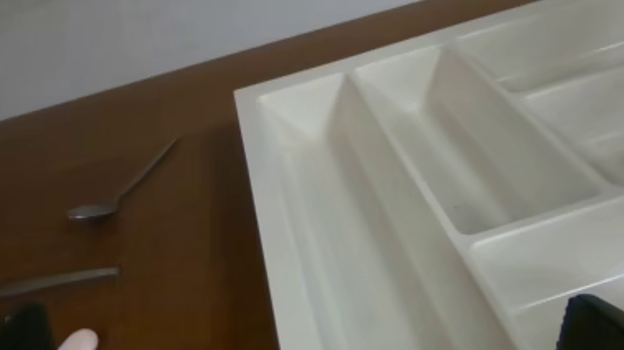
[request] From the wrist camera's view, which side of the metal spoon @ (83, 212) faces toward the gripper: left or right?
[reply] Right
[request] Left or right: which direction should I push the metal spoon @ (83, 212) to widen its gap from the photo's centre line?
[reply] Left
